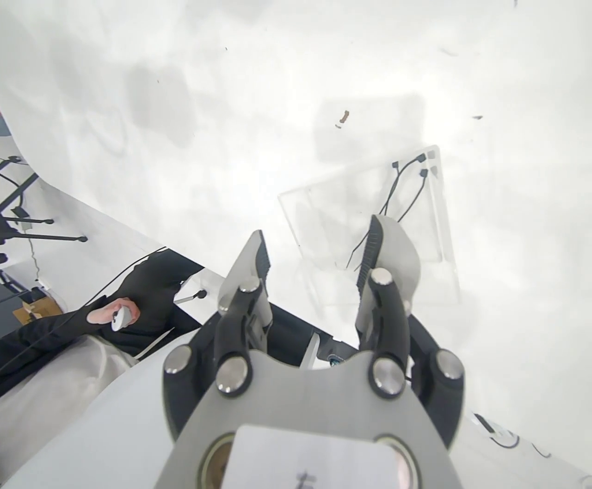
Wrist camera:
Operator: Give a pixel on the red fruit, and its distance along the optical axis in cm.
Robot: Not found.
